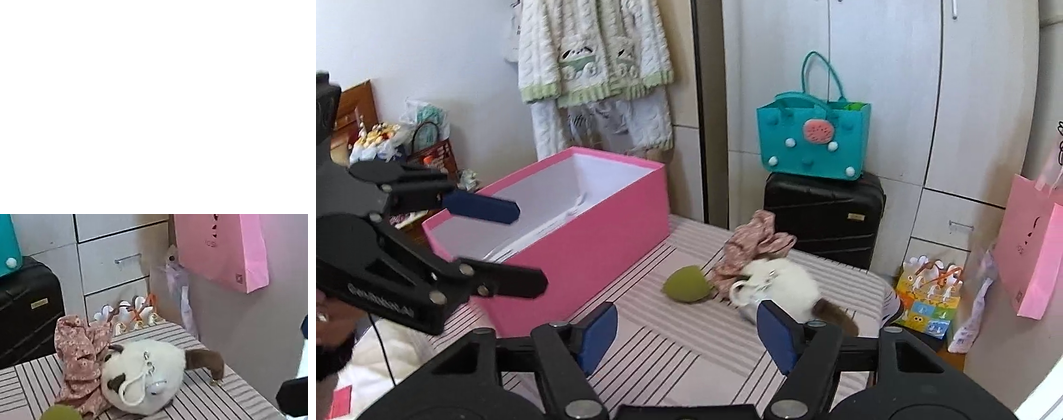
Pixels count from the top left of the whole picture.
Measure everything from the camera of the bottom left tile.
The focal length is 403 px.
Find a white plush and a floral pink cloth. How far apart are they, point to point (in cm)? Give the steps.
White plush: at (142, 378), depth ≈ 36.5 cm
Floral pink cloth: at (80, 357), depth ≈ 37.4 cm
Gap across the image ≈ 6.0 cm
Depth gap = 37.4 - 36.5 = 0.9 cm
Distance = sqrt(gap across the image^2 + depth gap^2) = sqrt(6.0^2 + 0.9^2) = 6.1 cm
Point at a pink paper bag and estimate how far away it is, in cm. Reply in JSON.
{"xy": [220, 238], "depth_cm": 98.4}
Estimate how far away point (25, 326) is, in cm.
101.7
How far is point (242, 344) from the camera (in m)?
1.154
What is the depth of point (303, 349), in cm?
90.4
